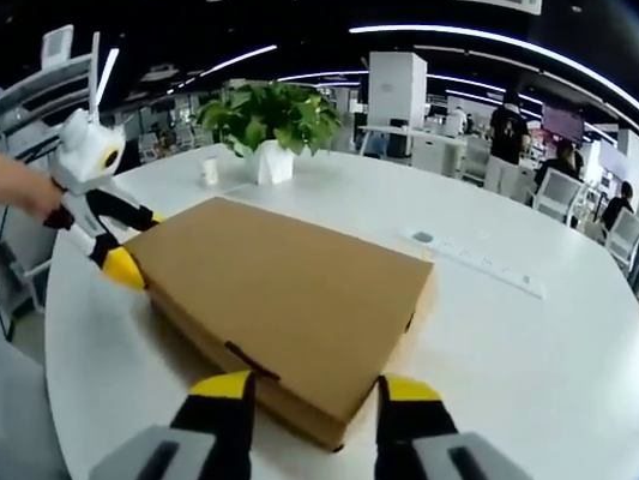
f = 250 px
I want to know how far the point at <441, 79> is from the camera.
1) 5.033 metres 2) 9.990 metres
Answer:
1)
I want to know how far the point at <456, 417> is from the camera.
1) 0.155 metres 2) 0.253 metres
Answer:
1)
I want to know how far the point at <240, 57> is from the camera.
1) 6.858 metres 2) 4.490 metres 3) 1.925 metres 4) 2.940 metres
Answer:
2)
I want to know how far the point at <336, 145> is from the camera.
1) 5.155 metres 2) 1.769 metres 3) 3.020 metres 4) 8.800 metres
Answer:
1)
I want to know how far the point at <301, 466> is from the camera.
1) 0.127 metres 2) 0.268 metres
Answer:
1)
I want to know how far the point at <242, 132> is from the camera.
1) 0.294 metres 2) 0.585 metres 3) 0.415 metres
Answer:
2)
